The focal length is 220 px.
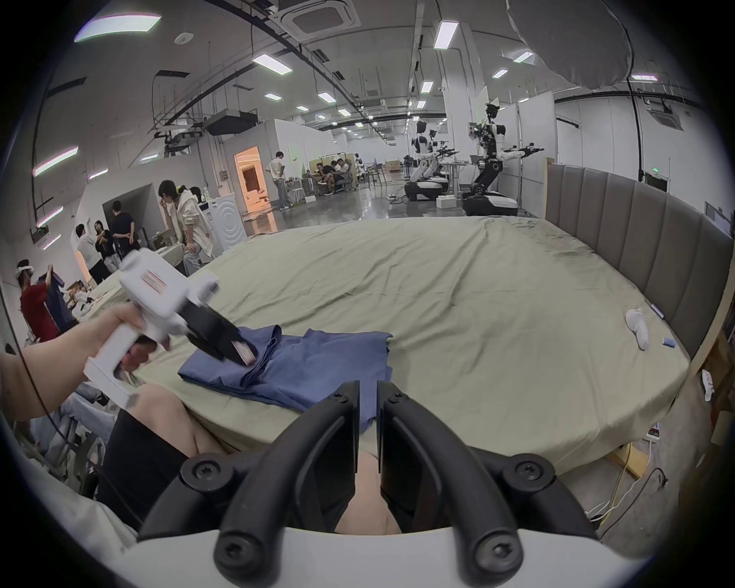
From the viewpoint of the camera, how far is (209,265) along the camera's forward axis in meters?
1.001

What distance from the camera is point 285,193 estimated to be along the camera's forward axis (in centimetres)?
614.7

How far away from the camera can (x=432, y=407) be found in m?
0.271

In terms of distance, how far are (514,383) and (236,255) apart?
127.1 cm

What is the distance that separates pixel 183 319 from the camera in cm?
20.1

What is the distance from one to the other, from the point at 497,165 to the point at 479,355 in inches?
107.20

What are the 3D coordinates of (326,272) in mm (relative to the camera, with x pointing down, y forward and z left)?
(-70, 672, 127)

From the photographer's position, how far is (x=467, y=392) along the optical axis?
27.8cm

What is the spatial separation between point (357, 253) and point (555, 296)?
0.638 meters

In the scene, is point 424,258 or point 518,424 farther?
point 424,258

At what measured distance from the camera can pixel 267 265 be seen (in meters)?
0.817

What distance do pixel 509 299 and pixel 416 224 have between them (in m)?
0.675

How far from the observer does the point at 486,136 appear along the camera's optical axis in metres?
1.850

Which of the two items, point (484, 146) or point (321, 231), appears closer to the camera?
point (321, 231)

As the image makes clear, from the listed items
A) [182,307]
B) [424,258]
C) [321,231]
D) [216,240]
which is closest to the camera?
[182,307]

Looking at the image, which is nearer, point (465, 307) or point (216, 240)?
point (465, 307)

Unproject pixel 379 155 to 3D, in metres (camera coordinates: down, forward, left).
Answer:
(-4.986, 6.784, -0.421)

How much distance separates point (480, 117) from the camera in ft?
9.382

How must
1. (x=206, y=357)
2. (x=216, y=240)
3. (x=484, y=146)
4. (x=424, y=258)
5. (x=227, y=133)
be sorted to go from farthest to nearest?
(x=227, y=133), (x=216, y=240), (x=484, y=146), (x=424, y=258), (x=206, y=357)

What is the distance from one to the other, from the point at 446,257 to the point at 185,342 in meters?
0.817

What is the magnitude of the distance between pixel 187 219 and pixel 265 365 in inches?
77.07

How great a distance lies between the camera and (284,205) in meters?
6.126

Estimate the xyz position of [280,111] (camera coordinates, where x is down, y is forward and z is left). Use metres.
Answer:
(-6.954, 5.900, 3.284)
